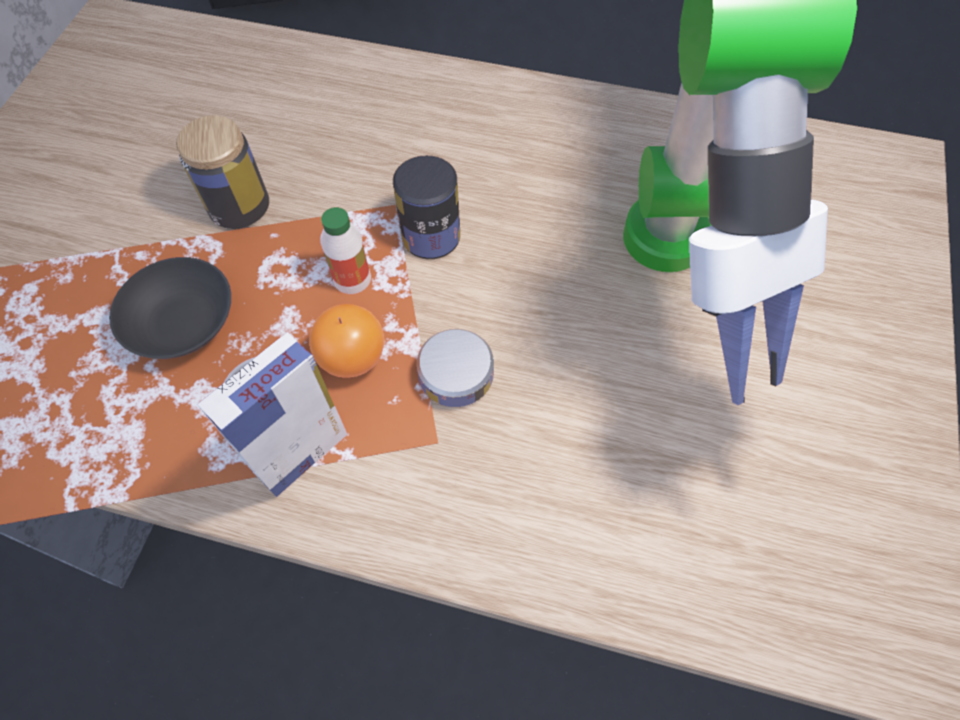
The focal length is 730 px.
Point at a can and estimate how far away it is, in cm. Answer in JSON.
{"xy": [427, 206], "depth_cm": 81.1}
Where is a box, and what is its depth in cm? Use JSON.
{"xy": [277, 414], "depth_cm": 65.2}
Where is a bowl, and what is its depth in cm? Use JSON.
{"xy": [170, 308], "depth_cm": 86.6}
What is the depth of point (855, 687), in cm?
66.6
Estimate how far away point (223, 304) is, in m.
0.853
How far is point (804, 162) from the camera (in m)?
0.490
